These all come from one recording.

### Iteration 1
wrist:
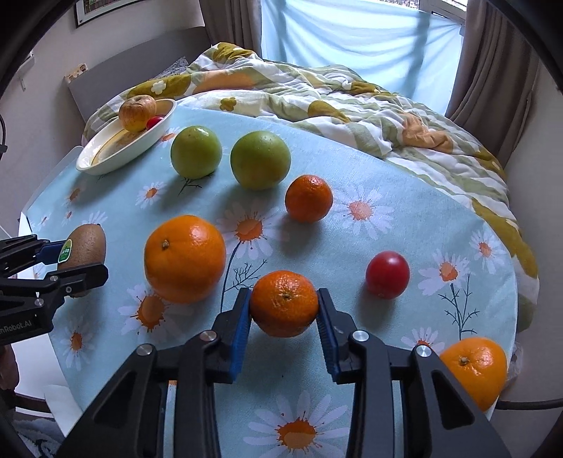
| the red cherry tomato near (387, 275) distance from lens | 0.125 meters |

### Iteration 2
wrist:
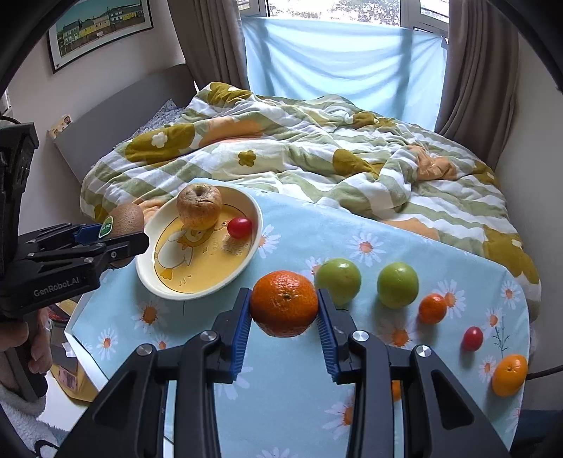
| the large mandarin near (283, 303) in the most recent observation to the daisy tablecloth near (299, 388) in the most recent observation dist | 0.155 meters |
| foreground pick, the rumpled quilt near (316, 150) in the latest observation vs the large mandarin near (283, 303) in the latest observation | the large mandarin |
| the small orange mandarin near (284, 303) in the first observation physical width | 0.034 meters |
